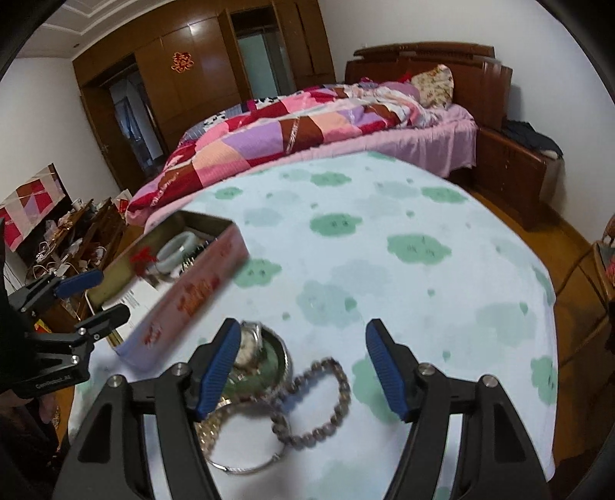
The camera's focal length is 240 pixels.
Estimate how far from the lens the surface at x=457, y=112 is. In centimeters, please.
100.6cm
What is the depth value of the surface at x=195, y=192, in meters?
0.846m
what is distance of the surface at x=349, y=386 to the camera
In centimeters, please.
15.1cm
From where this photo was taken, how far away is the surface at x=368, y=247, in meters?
0.246m
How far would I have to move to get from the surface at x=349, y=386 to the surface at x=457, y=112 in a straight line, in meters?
1.649m
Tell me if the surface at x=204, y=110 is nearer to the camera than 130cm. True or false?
False
